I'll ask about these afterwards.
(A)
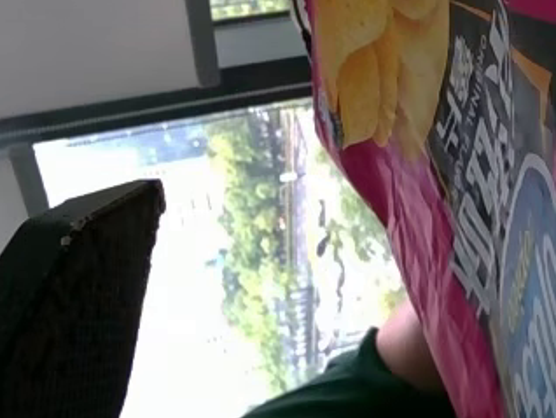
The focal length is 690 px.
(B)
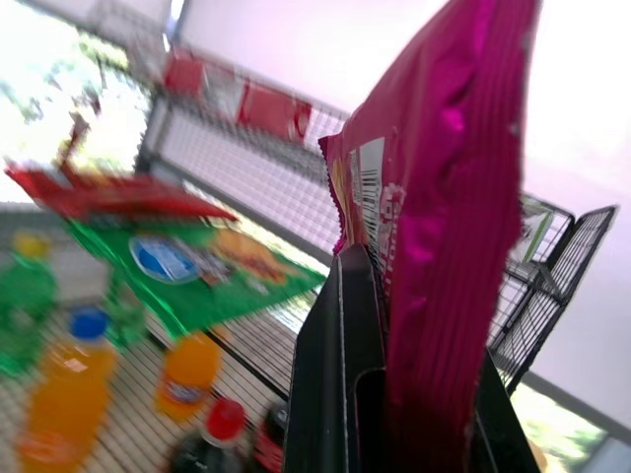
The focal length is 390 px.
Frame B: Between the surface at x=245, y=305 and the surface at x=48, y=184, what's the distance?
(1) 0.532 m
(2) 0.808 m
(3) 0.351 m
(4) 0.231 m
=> (4) 0.231 m
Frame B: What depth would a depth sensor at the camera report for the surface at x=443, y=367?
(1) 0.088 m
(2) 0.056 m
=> (2) 0.056 m
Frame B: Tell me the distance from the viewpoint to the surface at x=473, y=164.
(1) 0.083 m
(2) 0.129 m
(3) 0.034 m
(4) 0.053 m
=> (4) 0.053 m
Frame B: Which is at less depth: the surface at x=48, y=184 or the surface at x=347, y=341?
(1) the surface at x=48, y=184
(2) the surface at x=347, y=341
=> (2) the surface at x=347, y=341
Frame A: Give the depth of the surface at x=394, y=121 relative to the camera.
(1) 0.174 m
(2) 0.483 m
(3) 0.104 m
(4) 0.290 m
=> (1) 0.174 m
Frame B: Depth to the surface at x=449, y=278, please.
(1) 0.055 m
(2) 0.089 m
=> (1) 0.055 m
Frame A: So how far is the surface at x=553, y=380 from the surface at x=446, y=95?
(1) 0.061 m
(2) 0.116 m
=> (1) 0.061 m
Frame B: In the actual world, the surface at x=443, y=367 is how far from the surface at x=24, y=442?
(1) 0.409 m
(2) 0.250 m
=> (1) 0.409 m
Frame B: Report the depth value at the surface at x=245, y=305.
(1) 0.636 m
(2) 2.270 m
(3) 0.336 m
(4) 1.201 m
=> (3) 0.336 m
